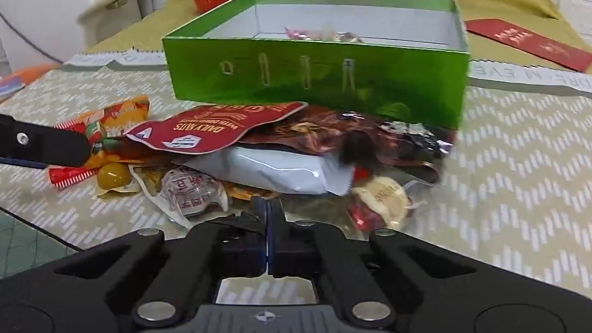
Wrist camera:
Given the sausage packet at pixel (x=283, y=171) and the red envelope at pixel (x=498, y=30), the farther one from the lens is the red envelope.
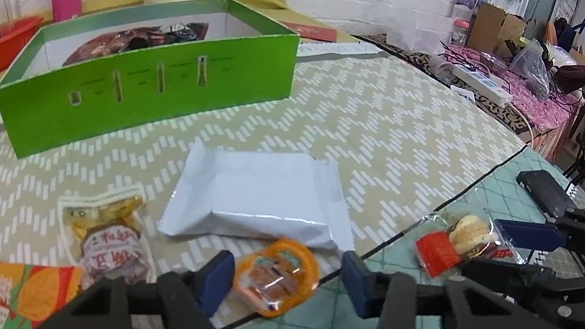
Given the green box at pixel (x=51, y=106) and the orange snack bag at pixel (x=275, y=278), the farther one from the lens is the green box.
